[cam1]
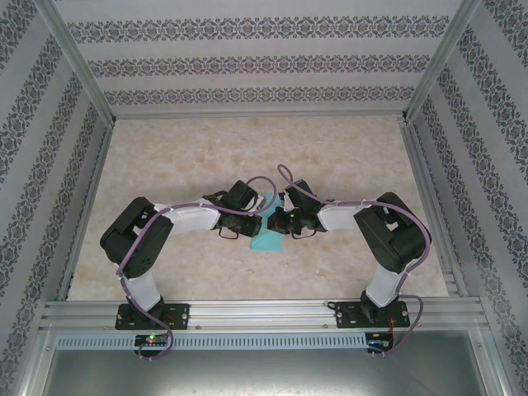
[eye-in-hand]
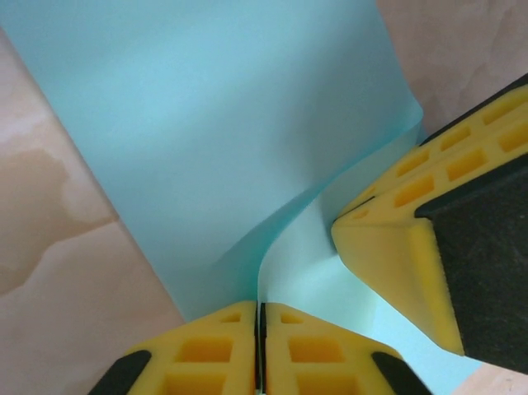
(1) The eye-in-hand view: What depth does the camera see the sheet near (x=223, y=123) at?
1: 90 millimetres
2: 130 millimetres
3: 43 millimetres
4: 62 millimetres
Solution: 1
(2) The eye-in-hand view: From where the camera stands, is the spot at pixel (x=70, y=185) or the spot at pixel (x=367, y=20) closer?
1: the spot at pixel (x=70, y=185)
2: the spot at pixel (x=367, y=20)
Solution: 1
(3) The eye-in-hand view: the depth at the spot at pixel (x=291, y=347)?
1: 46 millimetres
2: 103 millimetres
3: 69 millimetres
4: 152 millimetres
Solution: 3
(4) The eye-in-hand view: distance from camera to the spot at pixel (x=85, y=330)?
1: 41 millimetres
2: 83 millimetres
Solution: 2
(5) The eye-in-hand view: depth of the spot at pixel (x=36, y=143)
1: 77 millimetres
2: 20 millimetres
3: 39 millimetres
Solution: 1
